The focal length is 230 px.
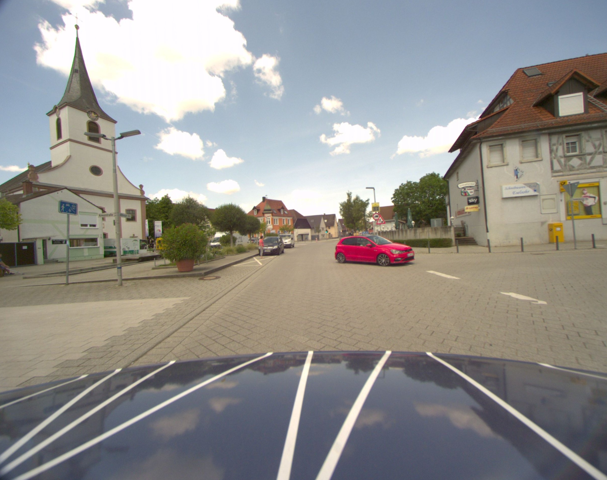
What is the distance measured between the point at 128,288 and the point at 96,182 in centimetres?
4861

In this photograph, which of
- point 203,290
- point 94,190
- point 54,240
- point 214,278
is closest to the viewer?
point 203,290

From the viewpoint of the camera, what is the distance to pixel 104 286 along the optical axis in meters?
9.10

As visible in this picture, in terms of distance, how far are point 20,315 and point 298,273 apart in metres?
8.01

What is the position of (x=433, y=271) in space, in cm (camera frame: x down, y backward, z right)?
(121, -885, 507)

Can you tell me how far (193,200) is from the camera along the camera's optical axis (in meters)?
14.5

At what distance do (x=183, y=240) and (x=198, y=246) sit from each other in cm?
74

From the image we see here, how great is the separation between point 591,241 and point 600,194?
5.31 metres

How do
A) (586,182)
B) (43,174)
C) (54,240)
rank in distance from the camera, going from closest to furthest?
1. (586,182)
2. (54,240)
3. (43,174)

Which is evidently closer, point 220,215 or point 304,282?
point 304,282

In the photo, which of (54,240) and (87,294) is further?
(54,240)

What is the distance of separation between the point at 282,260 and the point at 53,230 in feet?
87.7

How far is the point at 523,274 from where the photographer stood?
7128mm

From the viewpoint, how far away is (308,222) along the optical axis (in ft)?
251

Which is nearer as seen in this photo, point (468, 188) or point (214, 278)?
point (214, 278)

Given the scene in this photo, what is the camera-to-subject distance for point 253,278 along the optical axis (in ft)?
31.1

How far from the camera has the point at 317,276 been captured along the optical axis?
29.7ft

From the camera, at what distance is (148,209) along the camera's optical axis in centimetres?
5644

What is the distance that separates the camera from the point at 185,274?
986 cm

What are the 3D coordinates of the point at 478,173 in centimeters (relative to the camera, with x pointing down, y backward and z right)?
(-464, -1565, 1230)

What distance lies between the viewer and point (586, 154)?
1366cm

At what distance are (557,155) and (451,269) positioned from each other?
13317 mm

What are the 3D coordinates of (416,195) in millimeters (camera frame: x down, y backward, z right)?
(-10932, -55642, 27953)
